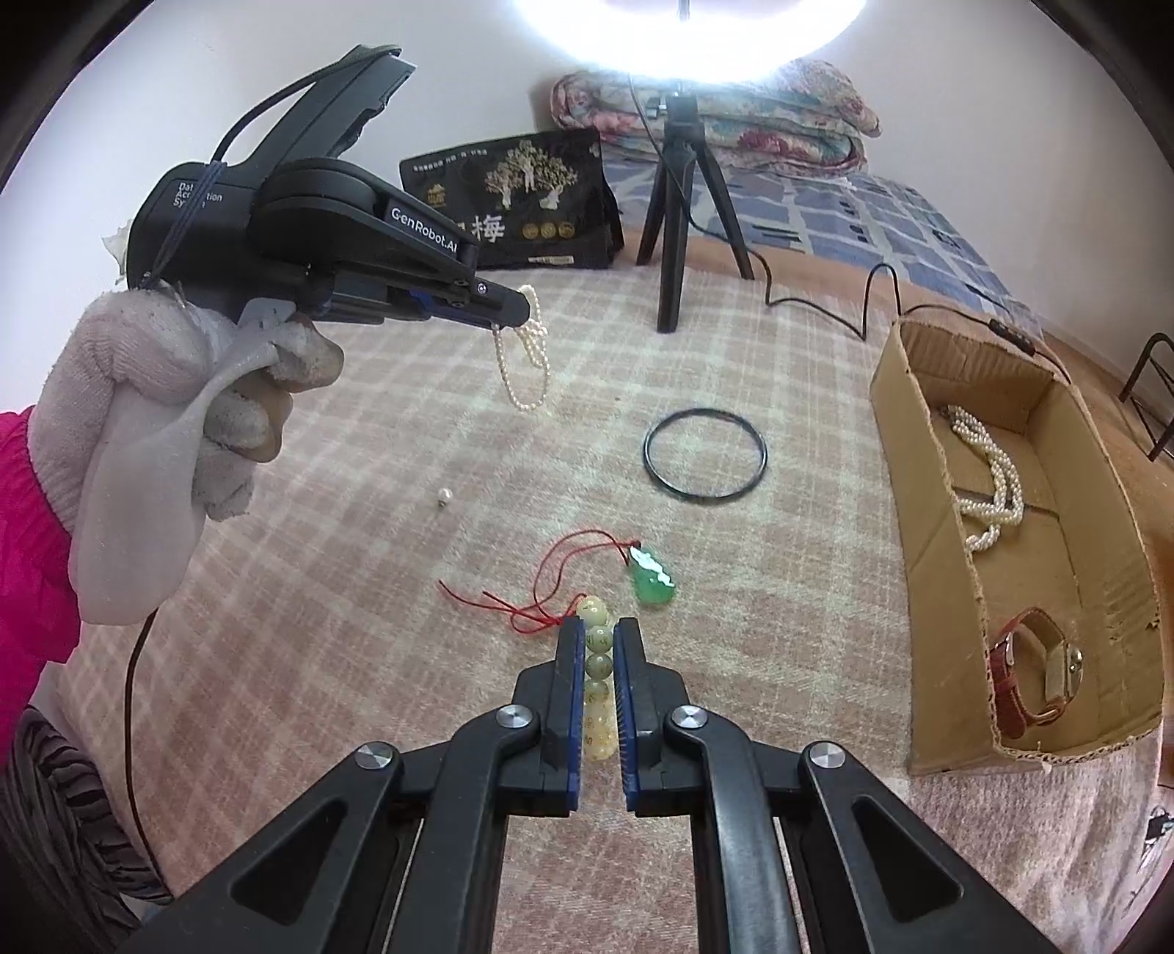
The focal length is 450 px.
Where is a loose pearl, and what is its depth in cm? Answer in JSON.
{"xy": [444, 497], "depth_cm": 24.7}
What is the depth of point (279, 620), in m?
0.210
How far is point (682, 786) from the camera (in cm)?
6.6
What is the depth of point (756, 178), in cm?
71.1
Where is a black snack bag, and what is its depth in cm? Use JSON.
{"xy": [513, 197], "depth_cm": 37.1}
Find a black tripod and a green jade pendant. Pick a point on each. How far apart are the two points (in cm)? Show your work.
Black tripod: at (679, 214), depth ≈ 29.2 cm
Green jade pendant: at (653, 576), depth ≈ 20.6 cm
Offset across the image ≈ 26.3 cm
Depth offset = 29.2 − 20.6 = 8.6 cm
Distance = √(offset across the image² + depth offset²) = √(26.3² + 8.6²) = 27.7 cm
